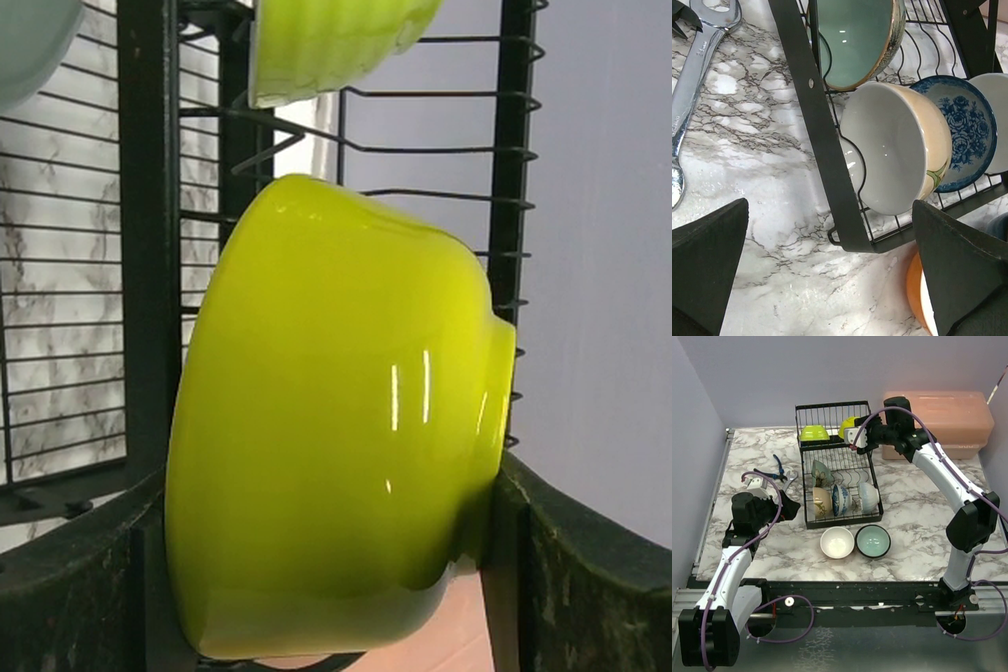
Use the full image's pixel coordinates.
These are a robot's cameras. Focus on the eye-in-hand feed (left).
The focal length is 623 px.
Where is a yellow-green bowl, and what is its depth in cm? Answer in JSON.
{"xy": [340, 427], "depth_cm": 9.9}
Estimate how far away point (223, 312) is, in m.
0.099
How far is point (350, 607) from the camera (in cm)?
10.4
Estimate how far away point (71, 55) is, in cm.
35.9
